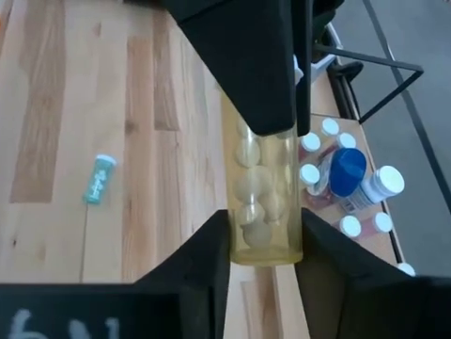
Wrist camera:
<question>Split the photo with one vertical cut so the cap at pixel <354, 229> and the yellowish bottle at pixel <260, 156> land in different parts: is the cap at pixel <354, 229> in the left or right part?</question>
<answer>right</answer>
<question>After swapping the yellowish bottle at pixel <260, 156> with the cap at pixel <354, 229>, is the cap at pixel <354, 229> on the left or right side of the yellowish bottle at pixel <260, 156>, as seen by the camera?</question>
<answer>left</answer>
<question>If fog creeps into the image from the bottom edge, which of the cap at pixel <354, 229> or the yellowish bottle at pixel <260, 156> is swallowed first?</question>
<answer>the cap</answer>
